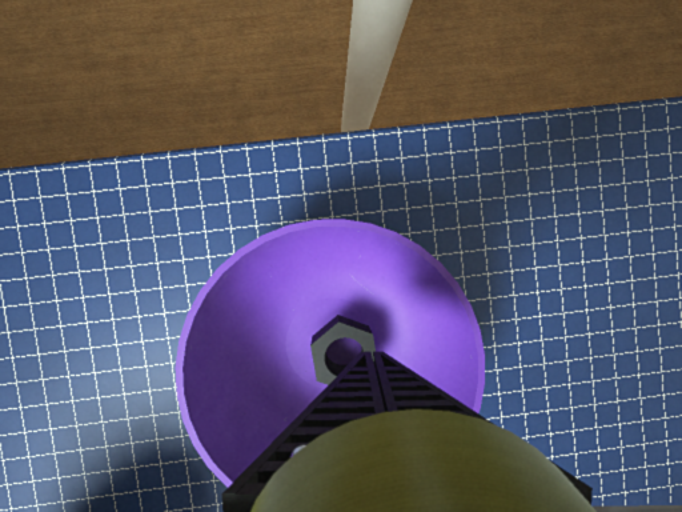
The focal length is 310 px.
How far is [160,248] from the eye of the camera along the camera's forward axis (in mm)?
172

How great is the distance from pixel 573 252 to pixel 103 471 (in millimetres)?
297

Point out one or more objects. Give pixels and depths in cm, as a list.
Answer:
- bowl (280, 315): 17.2 cm
- nut (332, 334): 15.6 cm

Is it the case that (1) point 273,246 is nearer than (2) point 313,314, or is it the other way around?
(1) point 273,246

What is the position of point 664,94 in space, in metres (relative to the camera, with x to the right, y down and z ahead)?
(1.129, -0.566, 1.087)

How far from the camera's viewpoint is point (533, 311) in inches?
7.15

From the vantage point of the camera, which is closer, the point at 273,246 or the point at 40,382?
the point at 273,246

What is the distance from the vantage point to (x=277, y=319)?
0.172m

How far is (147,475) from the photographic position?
177 millimetres

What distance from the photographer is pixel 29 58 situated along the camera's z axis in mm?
1007

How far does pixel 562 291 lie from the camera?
0.596 feet

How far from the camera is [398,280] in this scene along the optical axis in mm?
162

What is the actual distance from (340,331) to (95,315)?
137 mm

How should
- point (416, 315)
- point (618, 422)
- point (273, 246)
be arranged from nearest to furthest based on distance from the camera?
point (273, 246) < point (416, 315) < point (618, 422)

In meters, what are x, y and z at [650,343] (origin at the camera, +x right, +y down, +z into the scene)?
(0.184, 0.052, 0.185)

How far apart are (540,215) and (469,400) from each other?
11.2 centimetres

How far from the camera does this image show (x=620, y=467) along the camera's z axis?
0.187m

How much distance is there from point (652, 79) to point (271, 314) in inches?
62.38
